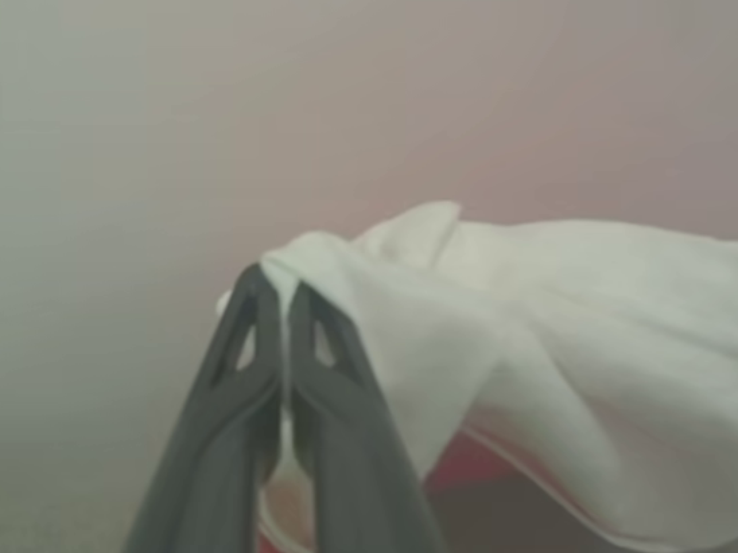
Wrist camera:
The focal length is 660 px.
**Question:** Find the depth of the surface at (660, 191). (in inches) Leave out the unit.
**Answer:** 16.5

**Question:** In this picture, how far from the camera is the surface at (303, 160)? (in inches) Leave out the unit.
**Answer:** 13.8

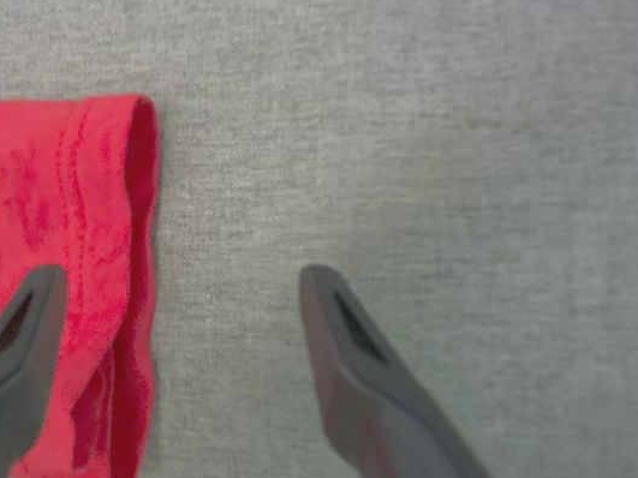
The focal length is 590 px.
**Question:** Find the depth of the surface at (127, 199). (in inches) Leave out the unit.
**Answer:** 5.9

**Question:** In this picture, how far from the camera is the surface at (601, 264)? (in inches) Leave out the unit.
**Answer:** 6.4

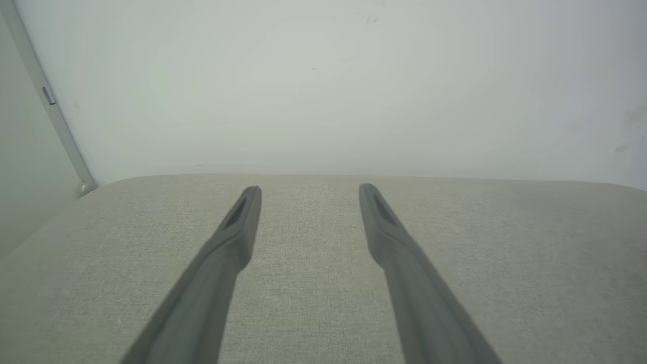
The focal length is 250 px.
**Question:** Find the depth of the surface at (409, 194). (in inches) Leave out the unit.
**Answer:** 15.5

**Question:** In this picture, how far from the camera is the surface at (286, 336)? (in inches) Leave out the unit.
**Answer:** 7.9

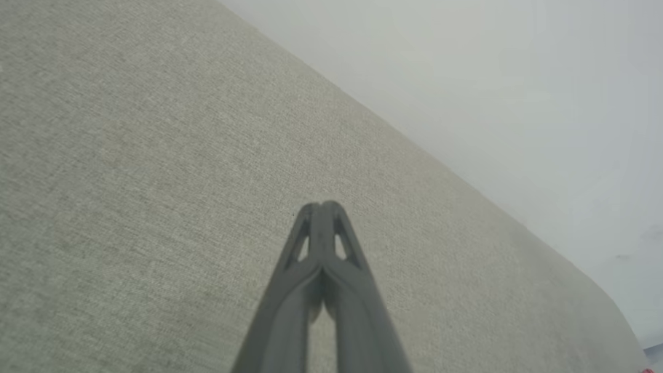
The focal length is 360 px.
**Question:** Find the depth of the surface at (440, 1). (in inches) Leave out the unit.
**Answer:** 20.2

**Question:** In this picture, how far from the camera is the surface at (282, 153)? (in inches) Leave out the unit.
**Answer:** 11.0

